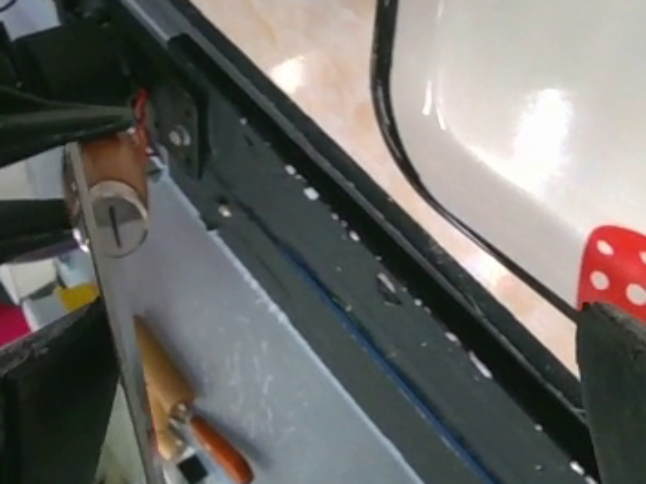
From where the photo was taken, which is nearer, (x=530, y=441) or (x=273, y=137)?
(x=530, y=441)

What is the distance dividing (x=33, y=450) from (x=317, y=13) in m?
0.26

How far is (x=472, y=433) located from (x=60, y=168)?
229 mm

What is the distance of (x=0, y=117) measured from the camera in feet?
0.80

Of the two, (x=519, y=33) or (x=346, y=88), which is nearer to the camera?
(x=519, y=33)

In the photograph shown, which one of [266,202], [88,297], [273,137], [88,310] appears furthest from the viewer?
[88,297]

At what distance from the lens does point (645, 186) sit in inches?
9.12

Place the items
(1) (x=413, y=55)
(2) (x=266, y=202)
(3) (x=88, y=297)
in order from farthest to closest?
(3) (x=88, y=297) > (2) (x=266, y=202) > (1) (x=413, y=55)

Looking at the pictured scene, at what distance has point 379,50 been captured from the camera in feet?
0.94

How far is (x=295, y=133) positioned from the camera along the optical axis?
0.41m

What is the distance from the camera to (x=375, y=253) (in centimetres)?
38.5

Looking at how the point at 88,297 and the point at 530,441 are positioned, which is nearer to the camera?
the point at 530,441

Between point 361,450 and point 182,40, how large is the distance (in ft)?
0.89

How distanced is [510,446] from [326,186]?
0.506 ft

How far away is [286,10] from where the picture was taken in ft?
1.17

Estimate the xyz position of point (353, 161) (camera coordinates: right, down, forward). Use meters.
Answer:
(0.015, -0.039, 0.374)

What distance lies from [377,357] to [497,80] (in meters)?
0.20

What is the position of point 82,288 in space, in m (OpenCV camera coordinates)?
(-0.271, 0.052, 0.913)

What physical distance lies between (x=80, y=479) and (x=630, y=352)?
0.09 metres

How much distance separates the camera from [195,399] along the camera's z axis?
747 mm

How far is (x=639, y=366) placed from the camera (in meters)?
0.11

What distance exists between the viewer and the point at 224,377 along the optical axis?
0.66 metres

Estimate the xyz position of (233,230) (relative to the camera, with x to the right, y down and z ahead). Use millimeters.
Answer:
(-55, -8, 499)
